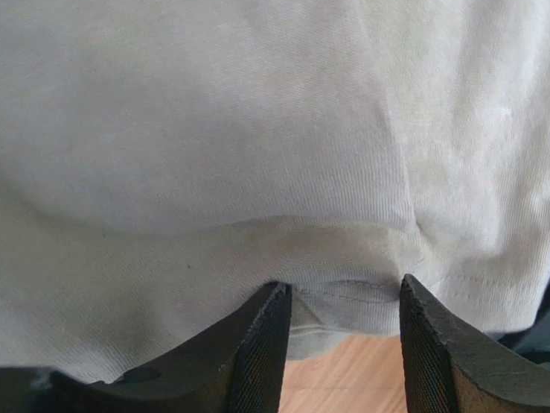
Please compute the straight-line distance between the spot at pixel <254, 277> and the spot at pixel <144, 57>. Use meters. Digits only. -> 0.070
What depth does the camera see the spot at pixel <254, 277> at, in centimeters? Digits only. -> 14.9
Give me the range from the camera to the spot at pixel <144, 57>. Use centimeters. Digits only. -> 11.0
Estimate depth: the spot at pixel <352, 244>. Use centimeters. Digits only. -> 14.5
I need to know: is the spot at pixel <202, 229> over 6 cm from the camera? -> yes
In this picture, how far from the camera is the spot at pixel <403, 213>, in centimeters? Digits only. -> 14.3
